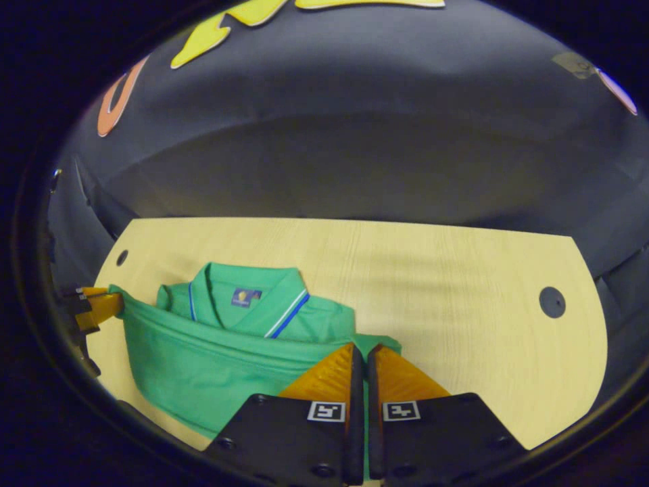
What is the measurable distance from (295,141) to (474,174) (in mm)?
219

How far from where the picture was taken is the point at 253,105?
188mm

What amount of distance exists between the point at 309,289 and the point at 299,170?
167 mm

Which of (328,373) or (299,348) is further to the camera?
(299,348)

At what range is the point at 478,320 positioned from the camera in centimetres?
18.1

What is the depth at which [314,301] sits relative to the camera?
24.0cm

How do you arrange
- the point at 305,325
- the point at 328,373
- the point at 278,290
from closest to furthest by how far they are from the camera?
1. the point at 328,373
2. the point at 305,325
3. the point at 278,290

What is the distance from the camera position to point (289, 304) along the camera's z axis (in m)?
0.236

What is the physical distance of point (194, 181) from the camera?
30.3cm

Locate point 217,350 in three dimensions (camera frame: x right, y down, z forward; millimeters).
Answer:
(-131, 136, 200)

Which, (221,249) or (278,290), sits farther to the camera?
(221,249)

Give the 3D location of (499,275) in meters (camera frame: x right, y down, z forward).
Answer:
(0.225, 0.047, 0.212)

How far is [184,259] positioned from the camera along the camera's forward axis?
32.7cm

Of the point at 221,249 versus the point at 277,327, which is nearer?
the point at 277,327

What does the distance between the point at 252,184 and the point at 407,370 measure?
12.06 inches

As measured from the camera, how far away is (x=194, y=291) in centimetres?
26.3

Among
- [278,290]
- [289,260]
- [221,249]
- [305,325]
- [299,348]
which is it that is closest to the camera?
[299,348]

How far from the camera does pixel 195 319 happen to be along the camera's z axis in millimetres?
236

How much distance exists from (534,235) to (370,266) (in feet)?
0.987

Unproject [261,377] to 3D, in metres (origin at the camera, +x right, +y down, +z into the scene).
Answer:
(-0.074, 0.155, 0.179)

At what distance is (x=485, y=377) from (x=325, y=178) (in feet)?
1.061

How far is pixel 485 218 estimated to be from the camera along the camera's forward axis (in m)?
0.257

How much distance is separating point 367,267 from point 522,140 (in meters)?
0.267
